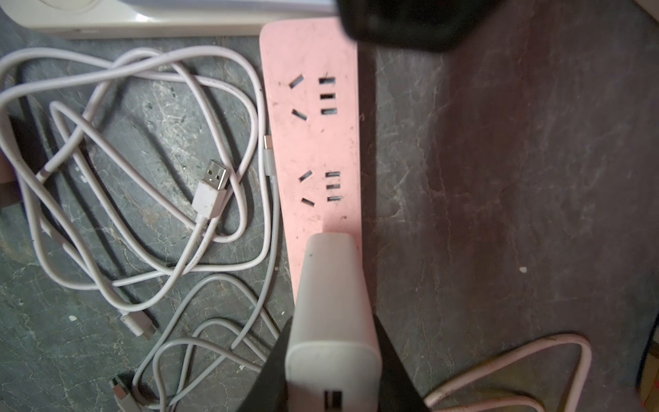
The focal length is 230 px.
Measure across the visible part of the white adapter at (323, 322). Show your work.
True size ≈ 2.4 cm
Endpoints: (292, 322), (373, 322)
Apparent size = 373 − 292 = 81 px
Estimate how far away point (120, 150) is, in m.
0.134
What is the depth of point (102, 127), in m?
0.130
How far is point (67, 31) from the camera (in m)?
0.102
